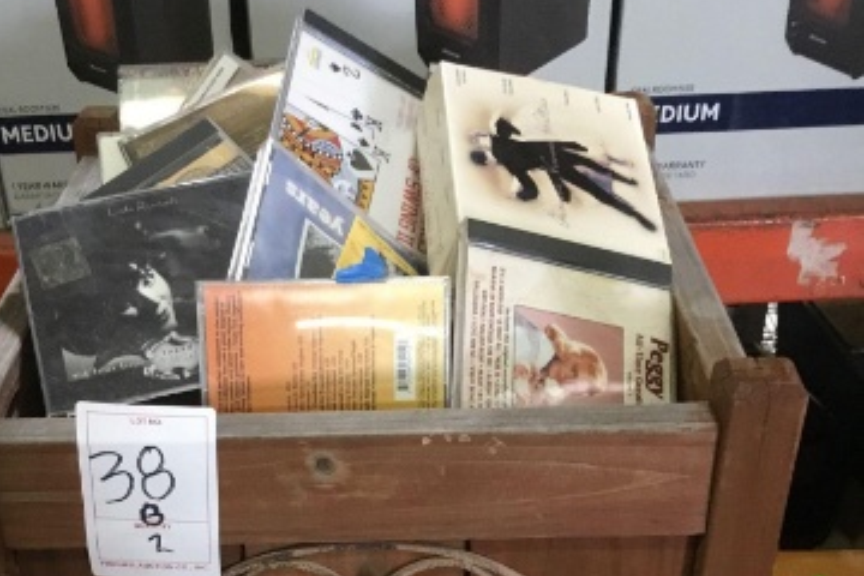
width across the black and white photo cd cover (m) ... 0.128
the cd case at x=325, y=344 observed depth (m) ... 1.059
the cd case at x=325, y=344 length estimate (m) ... 0.136
